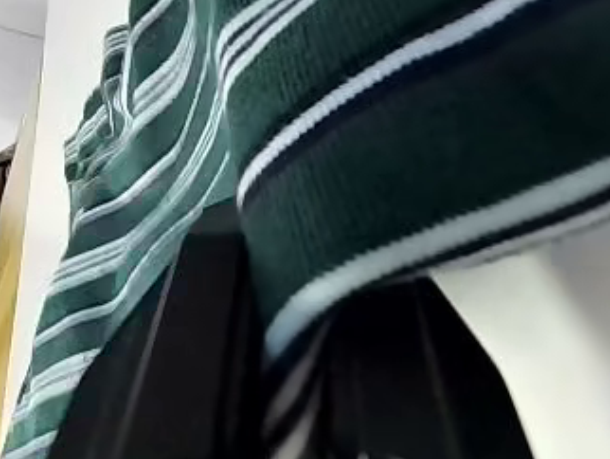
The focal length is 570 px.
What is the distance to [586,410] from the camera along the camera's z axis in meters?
0.097

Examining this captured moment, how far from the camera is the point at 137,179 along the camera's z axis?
18.9cm

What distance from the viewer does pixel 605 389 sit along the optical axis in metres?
0.094

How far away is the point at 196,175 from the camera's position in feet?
0.520

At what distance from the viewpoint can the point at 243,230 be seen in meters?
0.070

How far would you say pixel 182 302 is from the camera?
2.47 inches

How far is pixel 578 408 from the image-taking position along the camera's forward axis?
0.098 m

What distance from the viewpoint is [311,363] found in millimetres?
65

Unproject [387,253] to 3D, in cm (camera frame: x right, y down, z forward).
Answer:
(0.9, 0.2, 6.2)

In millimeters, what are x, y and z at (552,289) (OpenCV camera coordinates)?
(44, 10, 104)

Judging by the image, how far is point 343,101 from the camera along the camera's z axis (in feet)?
0.219
